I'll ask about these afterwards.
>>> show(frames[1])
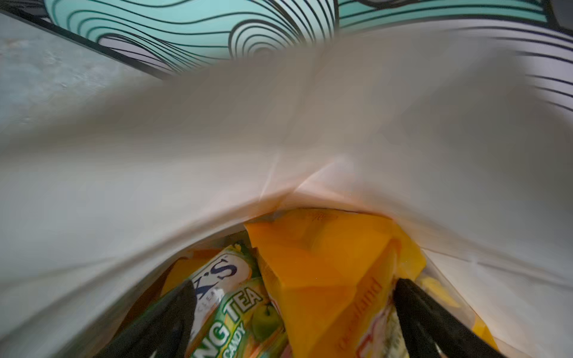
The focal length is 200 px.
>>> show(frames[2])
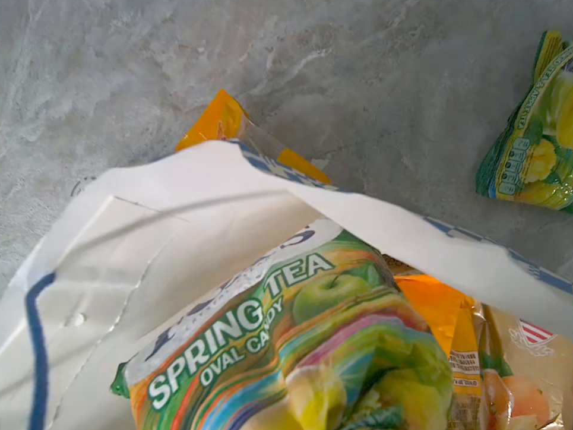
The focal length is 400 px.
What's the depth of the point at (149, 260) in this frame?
Depth: 17.2 cm.
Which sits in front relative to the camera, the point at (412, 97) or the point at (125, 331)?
Pretty sure it's the point at (125, 331).
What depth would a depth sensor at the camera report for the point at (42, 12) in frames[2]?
I'd estimate 56.4 cm.
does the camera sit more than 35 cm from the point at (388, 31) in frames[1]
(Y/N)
N
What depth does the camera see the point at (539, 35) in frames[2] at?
Close to 34.4 cm.
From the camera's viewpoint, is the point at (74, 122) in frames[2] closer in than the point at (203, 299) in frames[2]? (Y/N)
N
